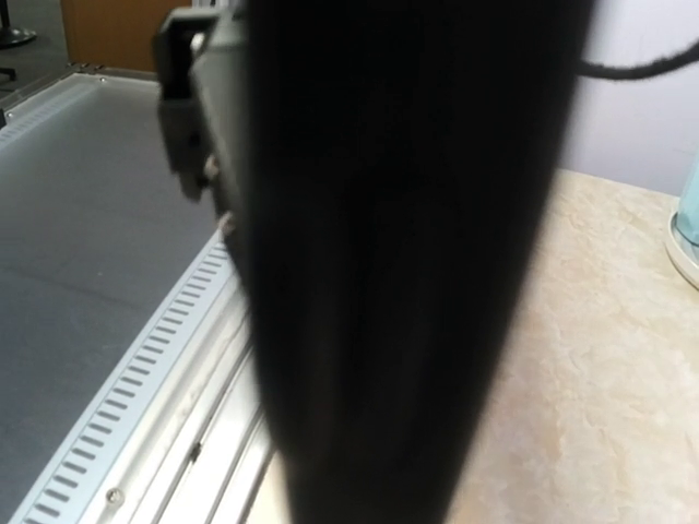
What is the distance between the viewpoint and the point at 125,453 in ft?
1.091

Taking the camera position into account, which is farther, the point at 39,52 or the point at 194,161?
the point at 39,52

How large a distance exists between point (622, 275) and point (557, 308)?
0.346ft

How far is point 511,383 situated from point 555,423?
0.045 m

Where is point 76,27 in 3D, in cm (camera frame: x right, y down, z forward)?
(-77.4, -68.0, 145.0)

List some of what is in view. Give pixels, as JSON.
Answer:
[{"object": "blurred slab", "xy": [404, 274]}]

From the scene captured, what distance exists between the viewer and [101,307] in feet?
1.417

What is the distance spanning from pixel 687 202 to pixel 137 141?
653mm

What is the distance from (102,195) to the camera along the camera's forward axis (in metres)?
0.558

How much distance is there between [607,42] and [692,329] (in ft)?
1.246

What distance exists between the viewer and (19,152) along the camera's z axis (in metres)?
0.622

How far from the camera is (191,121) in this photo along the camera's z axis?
156mm

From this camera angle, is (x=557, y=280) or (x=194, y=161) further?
(x=557, y=280)

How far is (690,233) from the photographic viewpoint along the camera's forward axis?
1.854ft

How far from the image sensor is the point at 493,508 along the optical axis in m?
0.327

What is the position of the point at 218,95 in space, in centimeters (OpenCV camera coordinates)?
(-2.8, -3.7, 12.0)

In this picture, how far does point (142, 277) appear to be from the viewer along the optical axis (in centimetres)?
46.4

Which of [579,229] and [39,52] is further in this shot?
[39,52]
